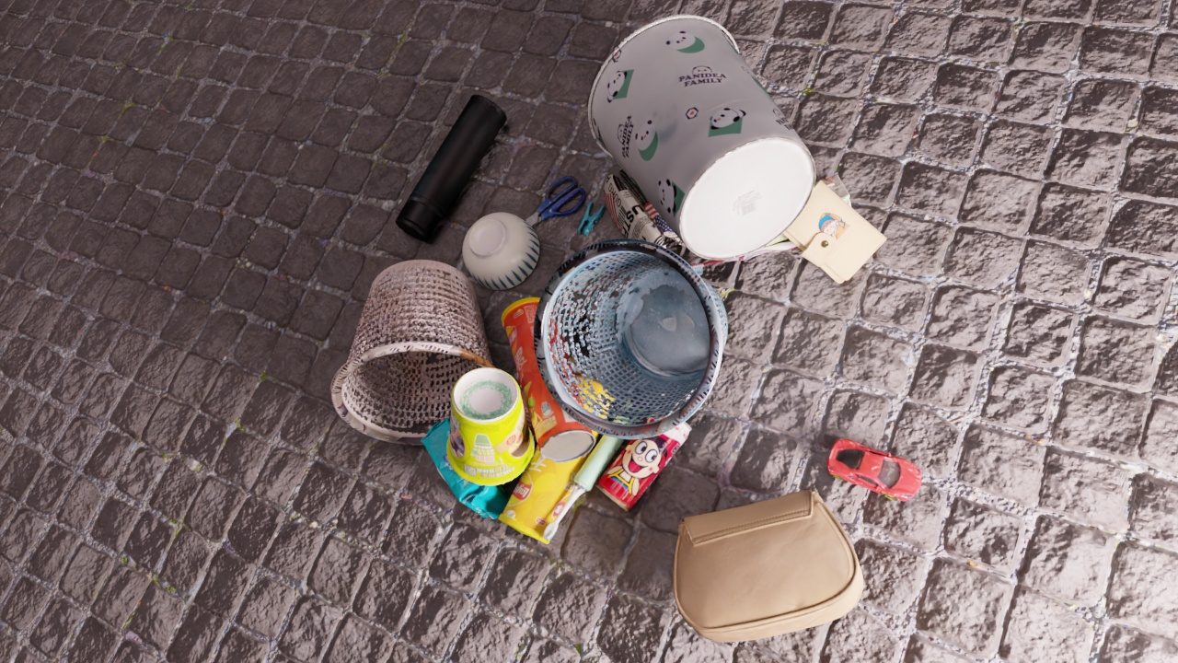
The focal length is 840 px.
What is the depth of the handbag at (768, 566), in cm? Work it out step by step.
Edges: (673, 593), (855, 551)
Real size across the view ≈ 21.1 cm
Size in the image = √((855 - 673)² + (593 - 551)²) = 187 px
Distance from the camera = focal length × real size / size in the image = 840 × 21.1 / 187 = 94.8 cm
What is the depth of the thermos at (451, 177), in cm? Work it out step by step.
Edges: (492, 101), (411, 236)
Real size across the view ≈ 25.2 cm
Size in the image = √((492 - 411)² + (236 - 101)²) = 157 px
Distance from the camera = focal length × real size / size in the image = 840 × 25.2 / 157 = 134.8 cm
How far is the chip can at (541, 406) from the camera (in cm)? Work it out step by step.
Edges: (511, 303), (577, 458)
Real size across the view ≈ 21.3 cm
Size in the image = √((577 - 511)² + (458 - 303)²) = 168 px
Distance from the camera = focal length × real size / size in the image = 840 × 21.3 / 168 = 106.5 cm
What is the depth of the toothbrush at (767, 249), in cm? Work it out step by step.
Edges: (693, 269), (793, 242)
Real size across the view ≈ 14.1 cm
Size in the image = √((793 - 693)² + (269 - 242)²) = 104 px
Distance from the camera = focal length × real size / size in the image = 840 × 14.1 / 104 = 113.9 cm
